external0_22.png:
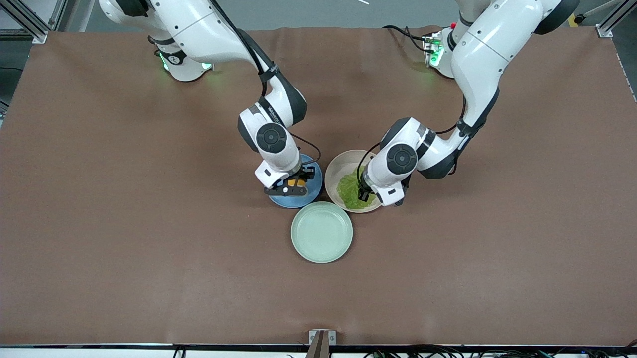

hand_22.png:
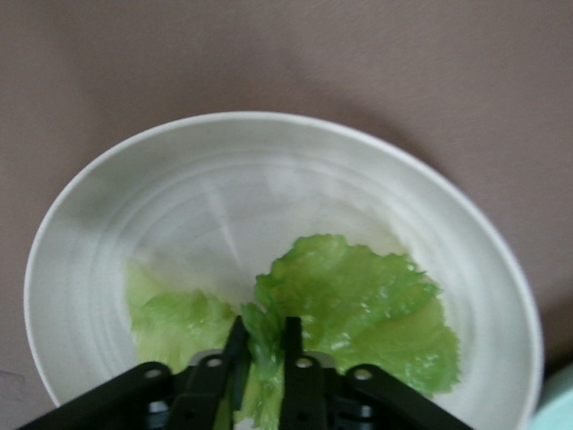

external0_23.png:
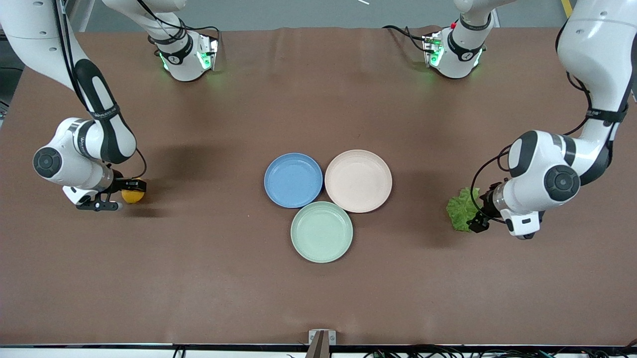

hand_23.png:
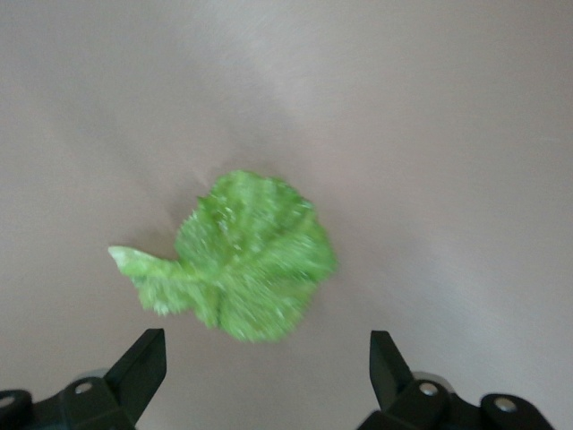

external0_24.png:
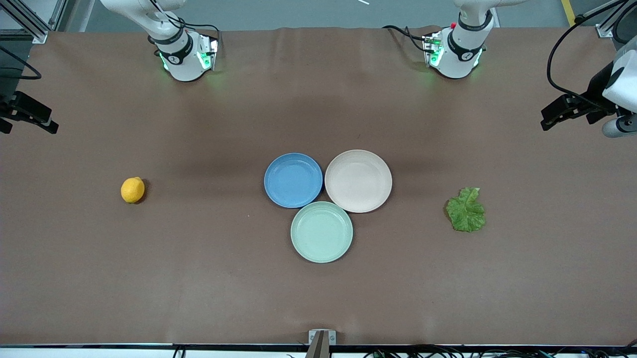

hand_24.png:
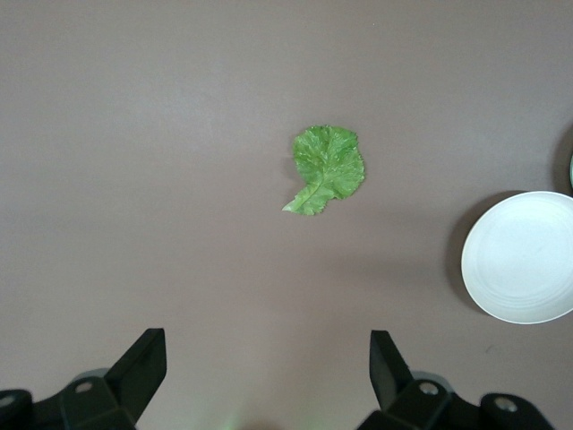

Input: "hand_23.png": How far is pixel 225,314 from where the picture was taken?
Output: roughly 27.2 cm
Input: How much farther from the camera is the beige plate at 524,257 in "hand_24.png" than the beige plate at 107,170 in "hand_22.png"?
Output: 44.8 cm
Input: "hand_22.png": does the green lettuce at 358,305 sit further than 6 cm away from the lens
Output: yep
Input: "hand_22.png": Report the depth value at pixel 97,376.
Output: roughly 18.6 cm
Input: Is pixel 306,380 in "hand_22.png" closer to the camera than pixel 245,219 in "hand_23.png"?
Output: yep
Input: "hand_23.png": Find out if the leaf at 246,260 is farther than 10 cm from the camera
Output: yep
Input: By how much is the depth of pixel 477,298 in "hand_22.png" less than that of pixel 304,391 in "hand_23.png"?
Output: 15.1 cm
